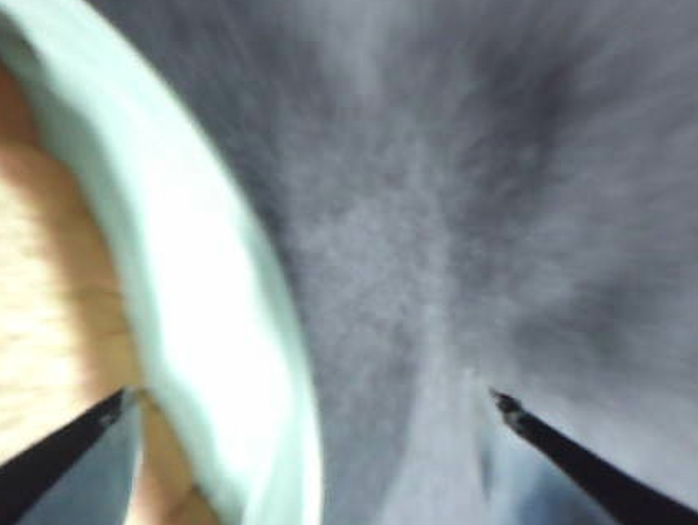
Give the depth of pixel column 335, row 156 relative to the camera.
About 149 millimeters

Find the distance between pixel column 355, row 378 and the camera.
About 164 millimeters

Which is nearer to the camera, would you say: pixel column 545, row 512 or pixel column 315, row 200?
Pixel column 545, row 512

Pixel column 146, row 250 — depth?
About 167 millimeters

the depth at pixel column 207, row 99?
About 155 millimeters

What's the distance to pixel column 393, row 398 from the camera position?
About 162 millimeters

